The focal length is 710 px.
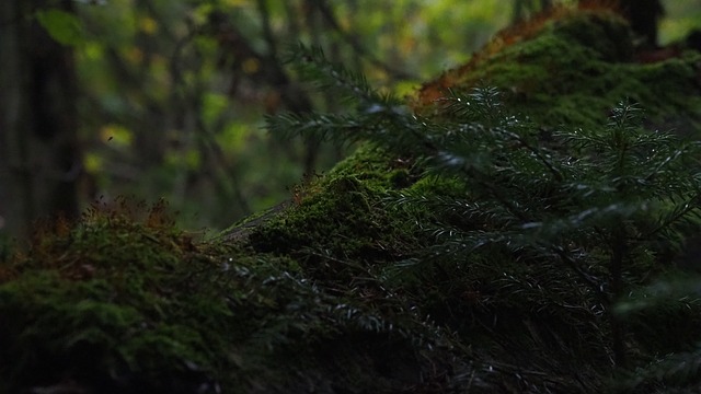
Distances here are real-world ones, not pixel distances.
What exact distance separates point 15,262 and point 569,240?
135 centimetres

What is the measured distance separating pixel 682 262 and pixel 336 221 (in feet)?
4.45

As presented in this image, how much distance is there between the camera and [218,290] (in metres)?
1.57

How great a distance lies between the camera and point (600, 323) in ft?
6.64

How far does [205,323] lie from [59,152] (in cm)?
440

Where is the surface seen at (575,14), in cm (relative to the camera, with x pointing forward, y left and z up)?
(381, -122, 98)

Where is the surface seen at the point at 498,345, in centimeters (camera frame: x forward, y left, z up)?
(190, -40, -40)

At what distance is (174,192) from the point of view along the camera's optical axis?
9969 millimetres

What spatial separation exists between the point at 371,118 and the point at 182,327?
1.94 feet

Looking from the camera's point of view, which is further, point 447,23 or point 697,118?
point 447,23

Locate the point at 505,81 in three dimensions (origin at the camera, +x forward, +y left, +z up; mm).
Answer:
(3201, -703, 524)

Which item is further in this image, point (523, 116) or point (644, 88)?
point (644, 88)

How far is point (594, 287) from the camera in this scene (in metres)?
1.74

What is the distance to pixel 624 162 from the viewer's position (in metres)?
1.75

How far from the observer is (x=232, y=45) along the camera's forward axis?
7.05 m

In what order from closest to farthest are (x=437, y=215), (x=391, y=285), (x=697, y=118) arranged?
(x=391, y=285)
(x=437, y=215)
(x=697, y=118)

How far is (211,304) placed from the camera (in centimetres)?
154

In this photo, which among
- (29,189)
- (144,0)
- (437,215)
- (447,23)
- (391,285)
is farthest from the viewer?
(447,23)

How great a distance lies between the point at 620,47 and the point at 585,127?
124 cm

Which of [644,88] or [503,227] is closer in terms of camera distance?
[503,227]

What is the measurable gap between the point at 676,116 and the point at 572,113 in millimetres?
633

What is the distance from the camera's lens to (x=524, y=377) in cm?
173

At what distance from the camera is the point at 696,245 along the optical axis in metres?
2.69
